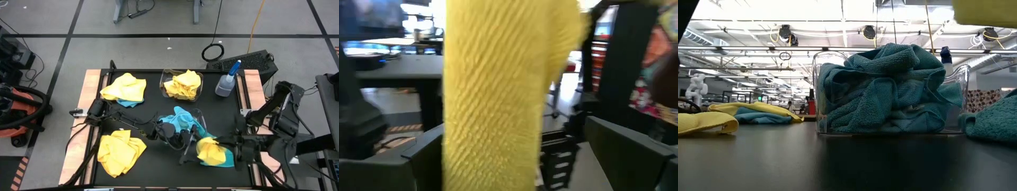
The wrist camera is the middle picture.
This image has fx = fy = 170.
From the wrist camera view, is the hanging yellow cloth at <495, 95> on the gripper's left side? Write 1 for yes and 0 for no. 1
